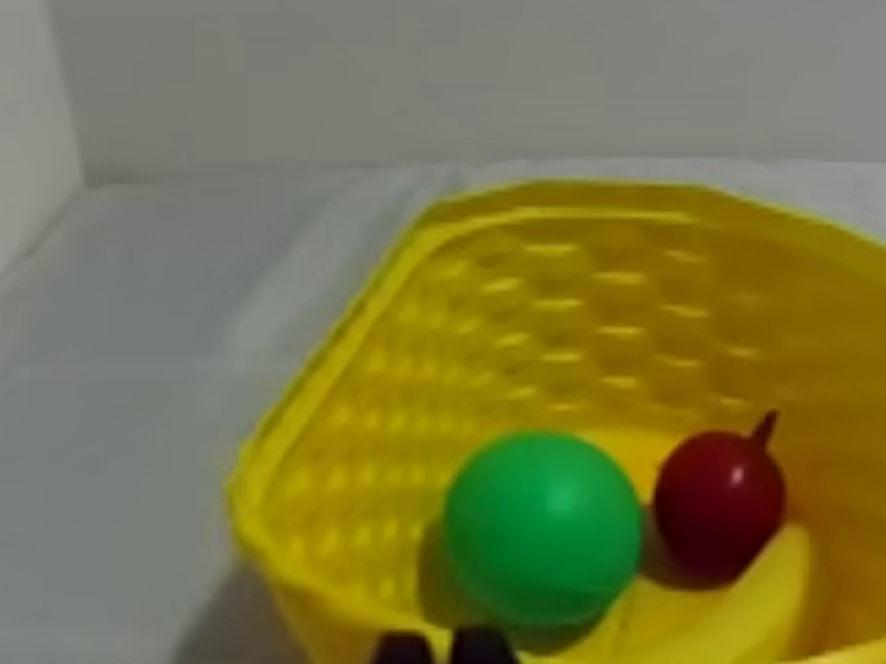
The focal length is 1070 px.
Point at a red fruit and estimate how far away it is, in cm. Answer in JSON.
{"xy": [717, 498], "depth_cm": 34.8}
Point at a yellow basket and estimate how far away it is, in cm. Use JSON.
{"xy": [621, 314], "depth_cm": 40.5}
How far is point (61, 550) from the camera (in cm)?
42.8
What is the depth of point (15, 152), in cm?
61.9
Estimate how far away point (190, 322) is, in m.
0.56
